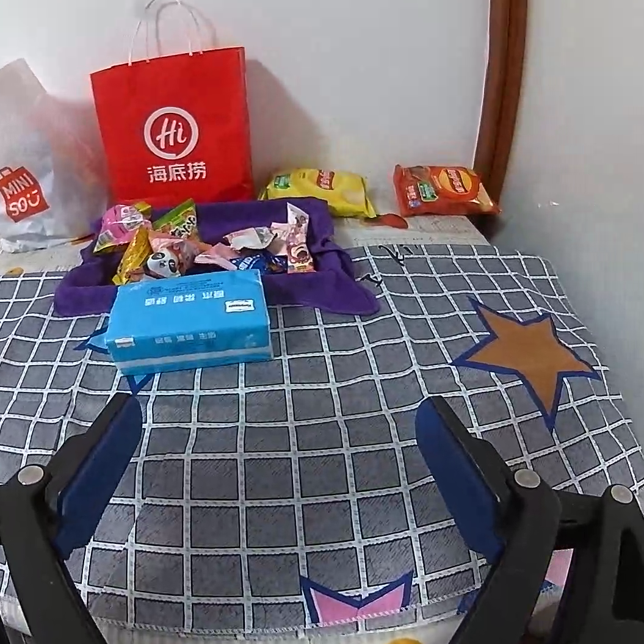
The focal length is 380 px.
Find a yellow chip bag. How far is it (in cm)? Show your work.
Location: (344, 190)
Edges: (266, 186), (367, 197)
Span in pixels = √((367 − 266)² + (197 − 186)²) = 102 px
Physical span ≈ 16.7 cm
Depth = focal length × physical span ÷ span in pixels = 380 × 16.7 ÷ 102 = 62.2 cm
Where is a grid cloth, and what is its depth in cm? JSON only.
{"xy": [266, 474], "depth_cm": 26.9}
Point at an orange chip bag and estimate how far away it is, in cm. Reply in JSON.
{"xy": [425, 190], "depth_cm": 60.8}
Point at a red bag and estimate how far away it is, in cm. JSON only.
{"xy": [171, 116], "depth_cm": 49.2}
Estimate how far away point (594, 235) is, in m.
0.402
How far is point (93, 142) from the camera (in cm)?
59.1
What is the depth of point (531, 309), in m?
0.413
